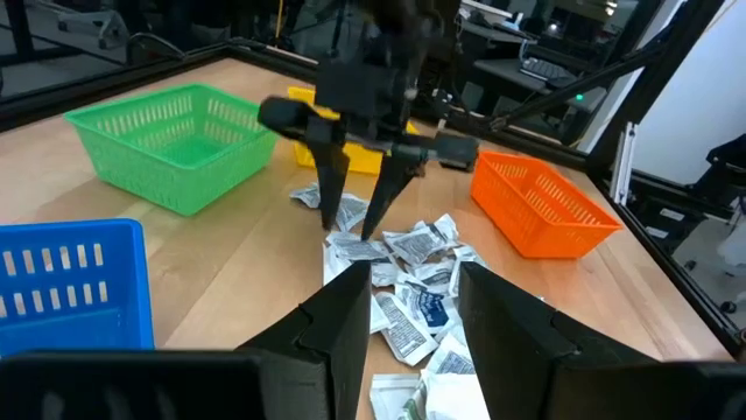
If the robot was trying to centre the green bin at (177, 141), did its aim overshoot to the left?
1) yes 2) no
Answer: 2)
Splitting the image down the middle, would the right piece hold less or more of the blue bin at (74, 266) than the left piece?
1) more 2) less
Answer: 2)
